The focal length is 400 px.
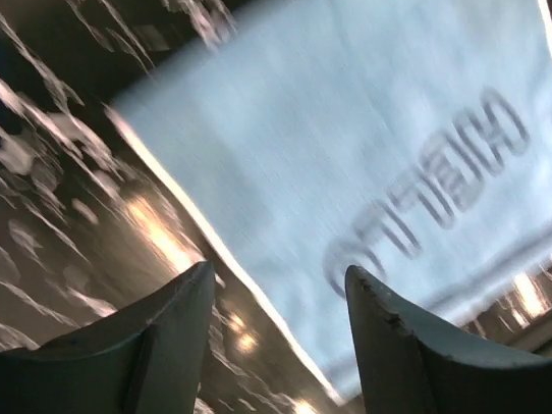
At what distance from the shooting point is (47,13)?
213mm

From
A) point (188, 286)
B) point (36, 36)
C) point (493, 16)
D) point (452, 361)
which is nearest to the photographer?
point (452, 361)

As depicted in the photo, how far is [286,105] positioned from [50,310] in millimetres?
194

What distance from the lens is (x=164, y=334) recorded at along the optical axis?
0.09m

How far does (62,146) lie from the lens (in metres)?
0.23

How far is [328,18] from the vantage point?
0.23 m

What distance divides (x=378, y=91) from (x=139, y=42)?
0.14 meters

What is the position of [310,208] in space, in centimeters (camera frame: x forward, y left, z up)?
(25.9, -2.2, -0.1)

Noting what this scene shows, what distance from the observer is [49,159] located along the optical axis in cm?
22.9

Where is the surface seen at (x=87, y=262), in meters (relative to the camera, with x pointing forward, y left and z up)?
(0.244, 0.116, -0.034)

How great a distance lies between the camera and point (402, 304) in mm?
100

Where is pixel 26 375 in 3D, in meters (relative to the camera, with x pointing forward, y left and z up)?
(0.046, 0.029, -0.020)

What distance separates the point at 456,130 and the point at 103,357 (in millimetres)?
262

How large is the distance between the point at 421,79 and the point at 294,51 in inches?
3.27

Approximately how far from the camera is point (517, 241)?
291 mm

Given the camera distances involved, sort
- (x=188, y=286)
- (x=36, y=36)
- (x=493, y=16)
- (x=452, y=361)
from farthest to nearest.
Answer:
(x=493, y=16) > (x=36, y=36) > (x=188, y=286) > (x=452, y=361)

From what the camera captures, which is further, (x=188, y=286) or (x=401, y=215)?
(x=401, y=215)

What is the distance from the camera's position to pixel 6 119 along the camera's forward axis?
0.22m

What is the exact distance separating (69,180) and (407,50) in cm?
21.8

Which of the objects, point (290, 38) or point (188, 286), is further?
point (290, 38)

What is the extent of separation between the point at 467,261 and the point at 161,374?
26.1 cm

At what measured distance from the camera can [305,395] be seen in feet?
0.96
